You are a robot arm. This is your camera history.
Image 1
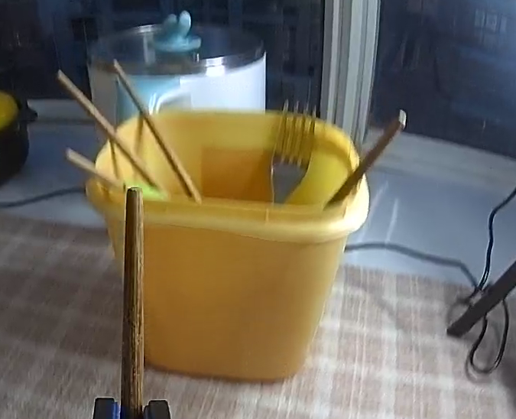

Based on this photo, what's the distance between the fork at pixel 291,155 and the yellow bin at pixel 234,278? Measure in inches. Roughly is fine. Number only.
4
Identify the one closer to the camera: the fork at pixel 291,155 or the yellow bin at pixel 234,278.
yellow bin
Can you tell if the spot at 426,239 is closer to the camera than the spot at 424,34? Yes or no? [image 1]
Yes
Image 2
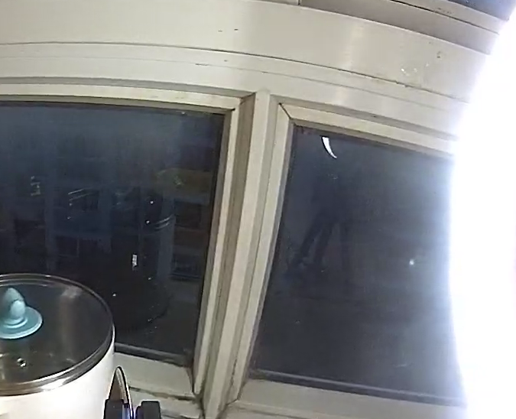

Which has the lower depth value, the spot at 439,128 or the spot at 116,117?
spot at 439,128
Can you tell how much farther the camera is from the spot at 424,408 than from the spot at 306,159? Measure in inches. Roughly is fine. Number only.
4
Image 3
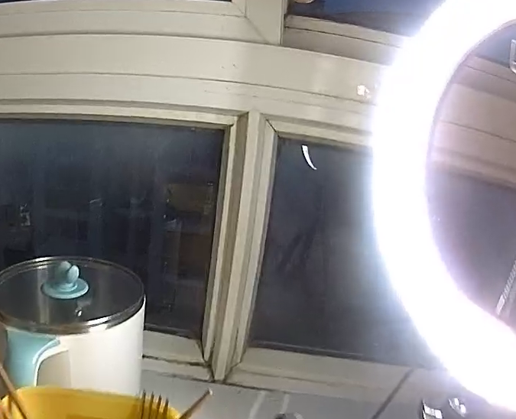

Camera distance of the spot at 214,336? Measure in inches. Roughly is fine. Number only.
23
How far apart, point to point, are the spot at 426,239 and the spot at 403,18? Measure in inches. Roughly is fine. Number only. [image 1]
10
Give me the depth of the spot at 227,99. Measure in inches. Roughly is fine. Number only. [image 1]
16
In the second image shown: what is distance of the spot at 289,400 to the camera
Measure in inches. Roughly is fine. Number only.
20
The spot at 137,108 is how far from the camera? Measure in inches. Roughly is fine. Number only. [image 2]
17
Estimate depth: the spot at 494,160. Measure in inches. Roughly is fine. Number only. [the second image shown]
15
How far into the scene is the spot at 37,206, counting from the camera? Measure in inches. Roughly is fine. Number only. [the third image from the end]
18
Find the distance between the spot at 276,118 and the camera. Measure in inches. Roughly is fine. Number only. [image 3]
20
